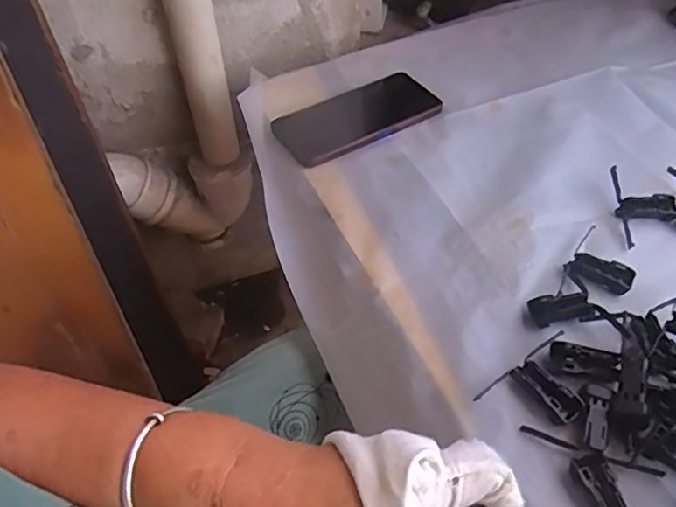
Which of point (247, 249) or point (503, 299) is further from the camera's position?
point (247, 249)

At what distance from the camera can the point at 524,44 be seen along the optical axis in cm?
65.4

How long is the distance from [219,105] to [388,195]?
0.309m

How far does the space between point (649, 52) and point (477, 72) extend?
8.58 inches

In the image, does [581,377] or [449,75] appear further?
[449,75]

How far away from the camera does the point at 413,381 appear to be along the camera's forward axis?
38.9cm

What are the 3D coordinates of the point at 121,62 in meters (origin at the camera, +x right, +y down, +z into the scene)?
(-0.248, -0.220, 0.671)

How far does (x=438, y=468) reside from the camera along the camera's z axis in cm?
23.0

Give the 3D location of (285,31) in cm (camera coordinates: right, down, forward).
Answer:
(-6.3, -27.1, 70.2)

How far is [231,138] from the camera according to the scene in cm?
75.5

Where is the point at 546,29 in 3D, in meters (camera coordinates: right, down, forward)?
(0.252, -0.271, 0.672)

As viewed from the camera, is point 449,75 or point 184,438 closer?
point 184,438

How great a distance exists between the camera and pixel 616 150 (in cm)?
51.4

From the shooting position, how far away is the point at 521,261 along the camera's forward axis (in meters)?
0.434

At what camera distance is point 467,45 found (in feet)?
2.151

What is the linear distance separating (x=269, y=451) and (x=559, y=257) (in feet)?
0.941

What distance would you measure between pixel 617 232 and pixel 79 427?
408 millimetres

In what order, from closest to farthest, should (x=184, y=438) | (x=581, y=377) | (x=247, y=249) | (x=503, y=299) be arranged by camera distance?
(x=184, y=438), (x=581, y=377), (x=503, y=299), (x=247, y=249)

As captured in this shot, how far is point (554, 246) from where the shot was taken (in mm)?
444

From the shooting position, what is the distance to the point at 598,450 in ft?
1.095

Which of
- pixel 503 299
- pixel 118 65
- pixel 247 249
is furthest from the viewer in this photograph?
pixel 247 249

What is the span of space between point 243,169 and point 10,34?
0.294m

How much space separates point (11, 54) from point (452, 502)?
585 mm
